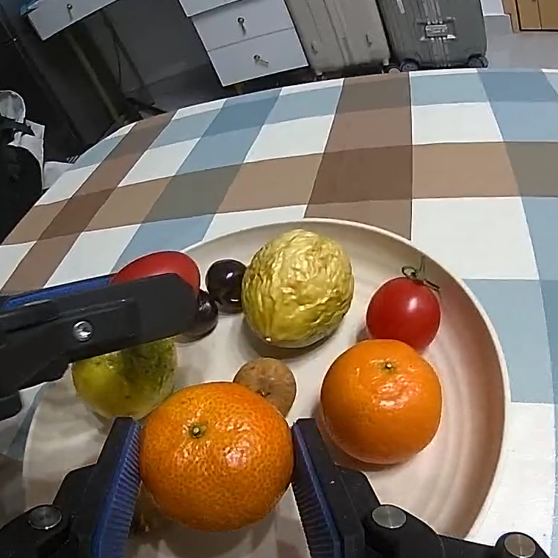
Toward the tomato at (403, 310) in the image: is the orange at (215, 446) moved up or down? up
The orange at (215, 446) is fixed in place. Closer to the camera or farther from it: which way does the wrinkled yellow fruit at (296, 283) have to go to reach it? closer
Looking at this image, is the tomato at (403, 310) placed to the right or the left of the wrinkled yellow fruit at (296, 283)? right
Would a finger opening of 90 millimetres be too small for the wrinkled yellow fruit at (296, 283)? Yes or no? No
